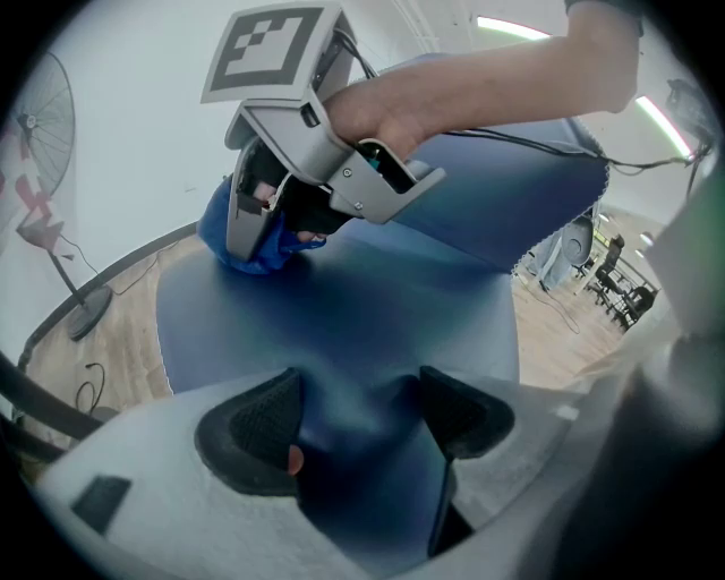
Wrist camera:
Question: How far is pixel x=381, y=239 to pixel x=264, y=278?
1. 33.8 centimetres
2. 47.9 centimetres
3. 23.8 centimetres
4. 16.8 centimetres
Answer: 4.

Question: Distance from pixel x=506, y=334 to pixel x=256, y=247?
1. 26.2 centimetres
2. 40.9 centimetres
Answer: 1.

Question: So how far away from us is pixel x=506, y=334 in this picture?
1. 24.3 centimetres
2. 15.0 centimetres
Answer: 2.

